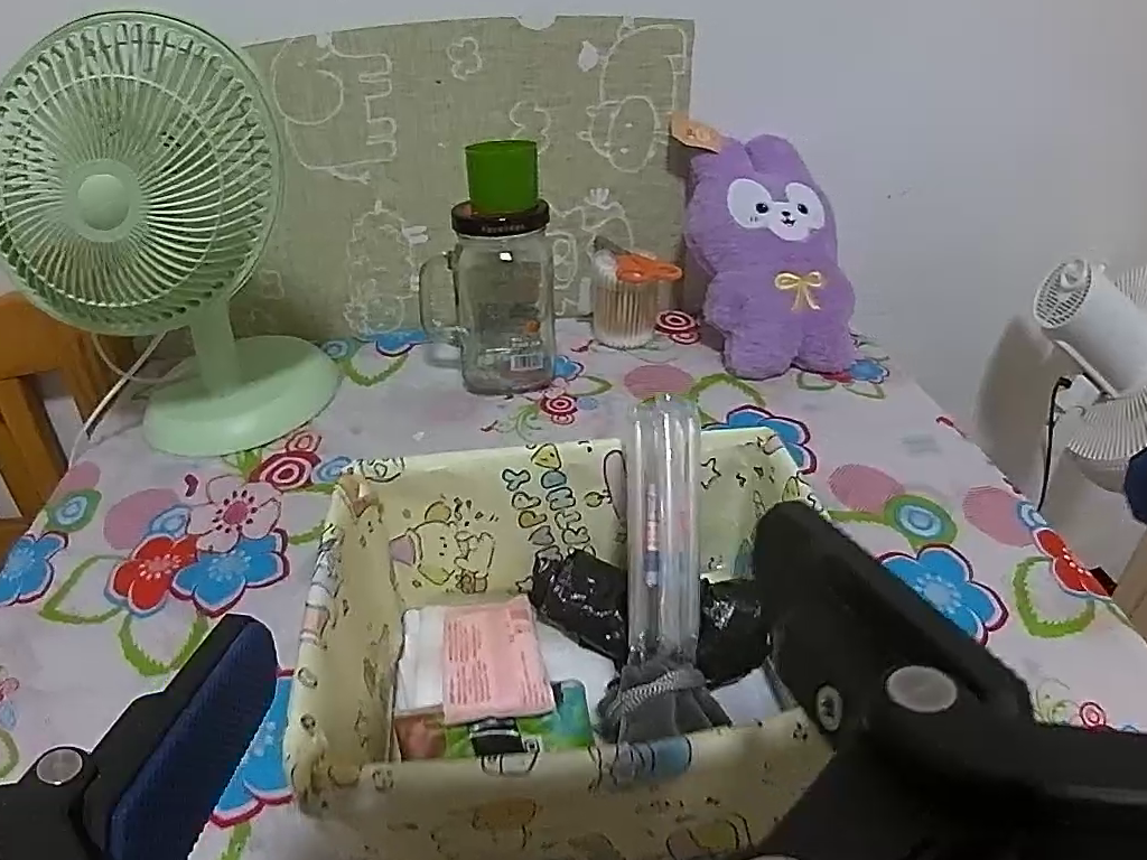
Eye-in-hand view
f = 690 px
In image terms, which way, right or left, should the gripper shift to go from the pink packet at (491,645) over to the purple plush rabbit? right
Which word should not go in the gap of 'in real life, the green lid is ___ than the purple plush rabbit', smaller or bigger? bigger
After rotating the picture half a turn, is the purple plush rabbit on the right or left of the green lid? left
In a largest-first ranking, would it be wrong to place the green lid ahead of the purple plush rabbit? yes
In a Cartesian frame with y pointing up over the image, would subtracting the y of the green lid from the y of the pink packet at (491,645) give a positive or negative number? negative
